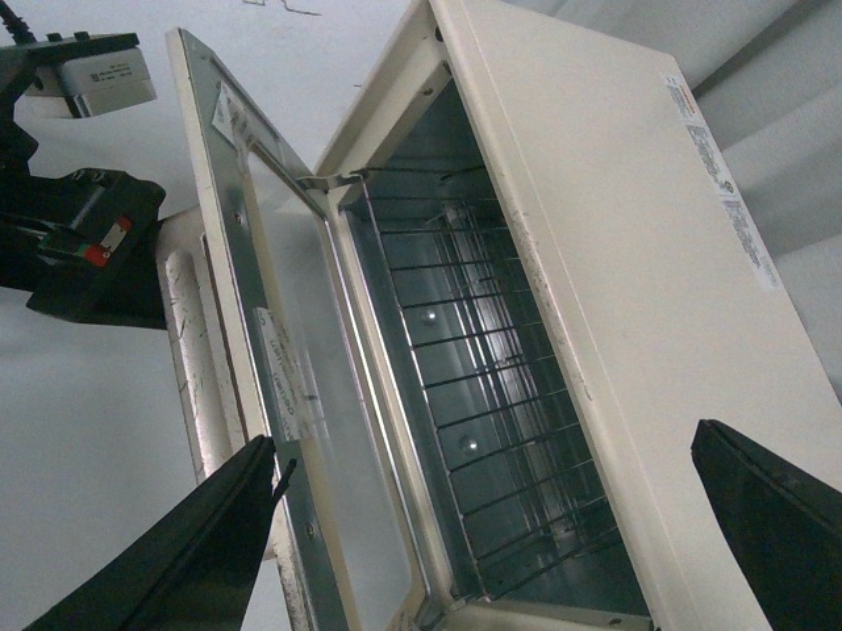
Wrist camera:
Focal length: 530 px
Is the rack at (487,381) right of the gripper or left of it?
Right, as far as I can tell.
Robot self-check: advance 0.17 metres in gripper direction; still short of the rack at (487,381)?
yes
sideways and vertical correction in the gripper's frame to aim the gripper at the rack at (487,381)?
It's 0.039 metres right and 0.159 metres down.
